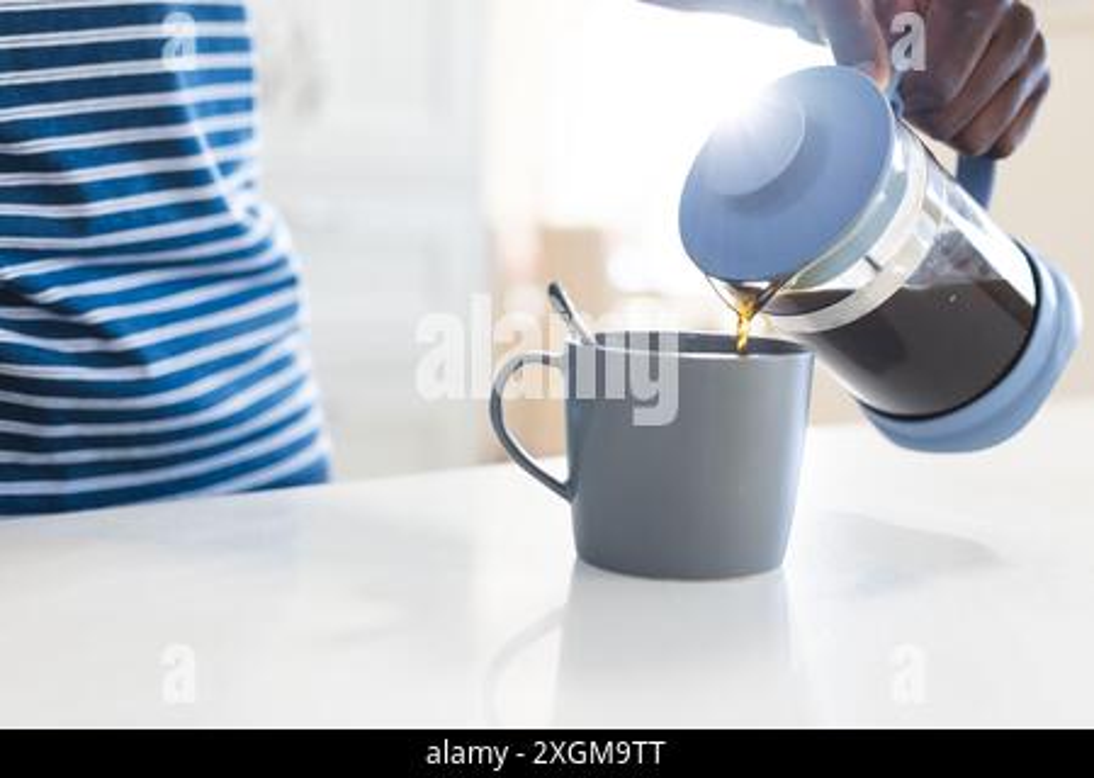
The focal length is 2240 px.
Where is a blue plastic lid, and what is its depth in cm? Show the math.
Pixel: (788, 176)
Edge pixels: (698, 263), (876, 88)
Apparent size = √((876 − 698)² + (263 − 88)²) = 250 px
True size ≈ 9.0 cm
Depth = focal length × true size ÷ apparent size = 2240 × 9.0 ÷ 250 = 80.6 cm
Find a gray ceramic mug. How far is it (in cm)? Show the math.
Pixel: (677, 450)
Edge pixels: (492, 402), (798, 482)
Apparent size = √((798 − 492)² + (482 − 402)²) = 316 px
True size ≈ 11.8 cm
Depth = focal length × true size ÷ apparent size = 2240 × 11.8 ÷ 316 = 83.6 cm
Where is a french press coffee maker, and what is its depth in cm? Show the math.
Pixel: (881, 263)
Edge pixels: (725, 122), (1036, 409)
Apparent size = √((1036 − 725)² + (409 − 122)²) = 423 px
True size ≈ 16.1 cm
Depth = focal length × true size ÷ apparent size = 2240 × 16.1 ÷ 423 = 85.3 cm
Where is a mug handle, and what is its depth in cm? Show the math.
Pixel: (504, 429)
Edge pixels: (511, 361), (567, 502)
Apparent size = √((567 − 511)² + (502 − 361)²) = 152 px
True size ≈ 6.0 cm
Depth = focal length × true size ÷ apparent size = 2240 × 6.0 ÷ 152 = 88.4 cm
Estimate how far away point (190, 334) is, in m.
1.06
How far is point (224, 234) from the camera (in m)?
1.06
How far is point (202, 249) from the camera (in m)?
1.06
